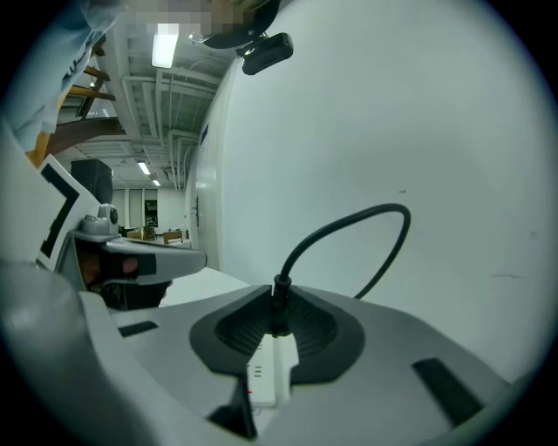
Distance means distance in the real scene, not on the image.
How far is it from the point at column 291, row 101 over to the point at column 347, row 172? Roughly is fine. Write numbers in words. Twenty-two centimetres
Figure out whether the point at column 261, row 230 or the point at column 161, row 189 is nearer the camera. The point at column 261, row 230
Which is the closer of the two, the point at column 291, row 101 or the point at column 347, row 172? The point at column 347, row 172
